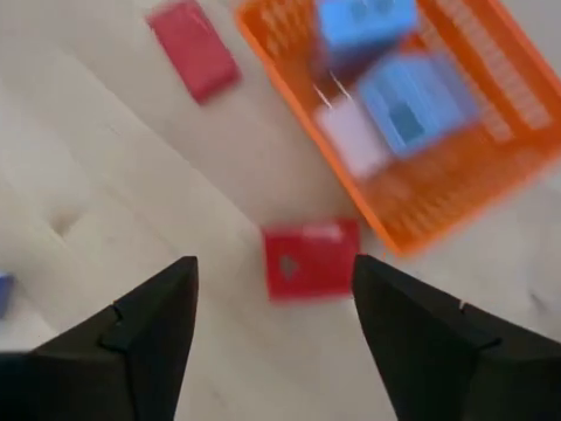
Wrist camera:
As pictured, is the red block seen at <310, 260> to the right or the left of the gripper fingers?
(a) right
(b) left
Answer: a
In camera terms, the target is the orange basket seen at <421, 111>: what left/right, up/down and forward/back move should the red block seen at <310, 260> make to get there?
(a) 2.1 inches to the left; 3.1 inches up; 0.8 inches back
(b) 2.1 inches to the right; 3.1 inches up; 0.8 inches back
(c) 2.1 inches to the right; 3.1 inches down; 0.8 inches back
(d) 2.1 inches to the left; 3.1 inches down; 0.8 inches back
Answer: b
